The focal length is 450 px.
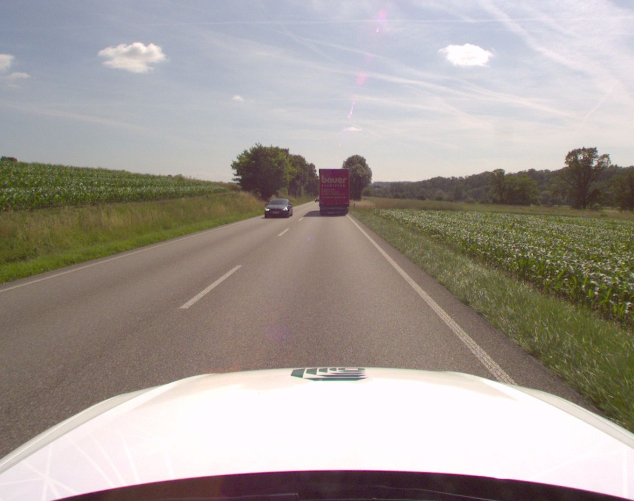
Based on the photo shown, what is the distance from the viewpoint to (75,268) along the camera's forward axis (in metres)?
10.3

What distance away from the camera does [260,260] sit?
11.1m

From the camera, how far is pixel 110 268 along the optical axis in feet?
33.8

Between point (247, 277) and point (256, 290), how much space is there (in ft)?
4.32

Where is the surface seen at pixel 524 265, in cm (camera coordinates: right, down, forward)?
(514, 33, 1129)

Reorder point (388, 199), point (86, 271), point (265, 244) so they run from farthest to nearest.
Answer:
1. point (388, 199)
2. point (265, 244)
3. point (86, 271)

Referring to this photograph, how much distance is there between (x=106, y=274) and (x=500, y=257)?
32.8 feet

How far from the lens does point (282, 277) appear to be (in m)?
8.78

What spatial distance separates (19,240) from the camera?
42.1 ft

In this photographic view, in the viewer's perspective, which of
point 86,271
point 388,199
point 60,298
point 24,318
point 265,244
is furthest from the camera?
point 388,199

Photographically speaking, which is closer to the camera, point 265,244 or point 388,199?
point 265,244

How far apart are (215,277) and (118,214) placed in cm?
1415

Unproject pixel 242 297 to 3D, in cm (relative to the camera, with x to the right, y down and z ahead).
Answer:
(-114, 68, 710)

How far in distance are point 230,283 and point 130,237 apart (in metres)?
9.63

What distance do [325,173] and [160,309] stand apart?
31.6 m

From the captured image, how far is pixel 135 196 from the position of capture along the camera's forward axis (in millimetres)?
27908

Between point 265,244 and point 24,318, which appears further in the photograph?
point 265,244

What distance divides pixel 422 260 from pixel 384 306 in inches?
173

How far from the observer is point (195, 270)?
9793 mm

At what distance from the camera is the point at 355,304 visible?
647 cm

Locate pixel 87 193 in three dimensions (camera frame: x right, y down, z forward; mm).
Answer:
(-11066, -2751, 21775)

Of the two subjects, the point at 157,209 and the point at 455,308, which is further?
the point at 157,209

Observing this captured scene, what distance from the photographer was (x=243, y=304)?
658cm
